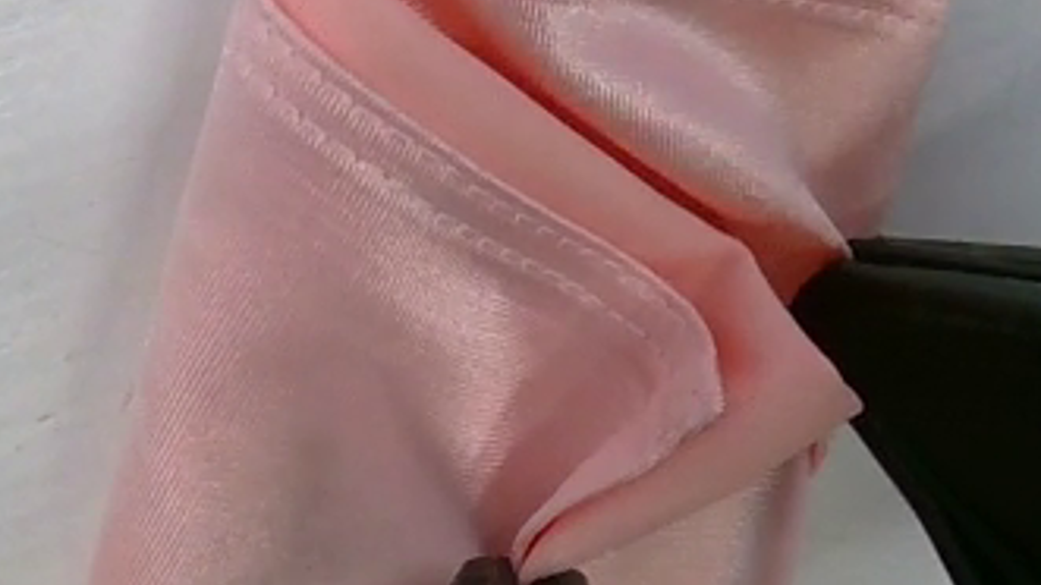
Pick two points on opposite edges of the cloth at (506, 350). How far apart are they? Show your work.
True span ≈ 7.8 cm
Endpoints: (168, 269), (835, 429)
Apparent span = √((835 - 168)² + (429 - 269)²) = 686 px
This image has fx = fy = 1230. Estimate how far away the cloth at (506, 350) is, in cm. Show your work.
Depth = focal length × true span / apparent span = 1230 × 7.8 / 686 = 14.0 cm
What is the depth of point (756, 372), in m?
0.140
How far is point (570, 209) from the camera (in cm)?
13.5
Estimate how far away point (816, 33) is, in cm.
14.6
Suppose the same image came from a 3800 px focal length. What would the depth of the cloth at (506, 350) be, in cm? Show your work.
Depth = focal length × true span / apparent span = 3800 × 7.8 / 686 = 43.2 cm
